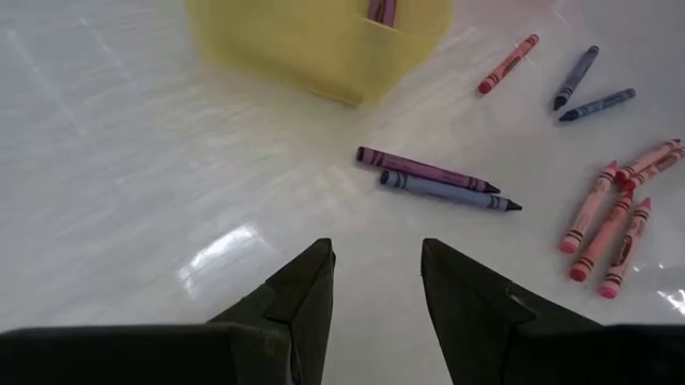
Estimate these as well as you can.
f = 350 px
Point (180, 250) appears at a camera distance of 157 mm.
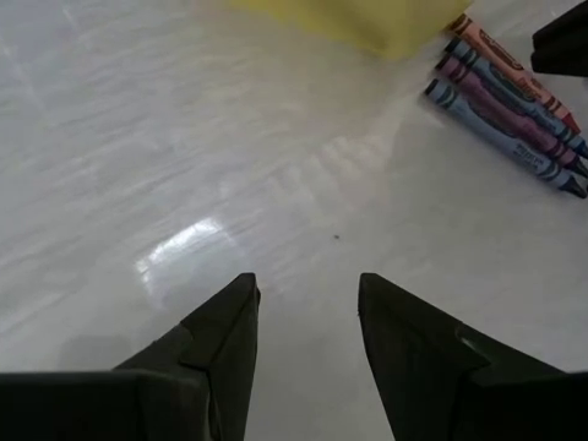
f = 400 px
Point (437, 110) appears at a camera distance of 198 mm.
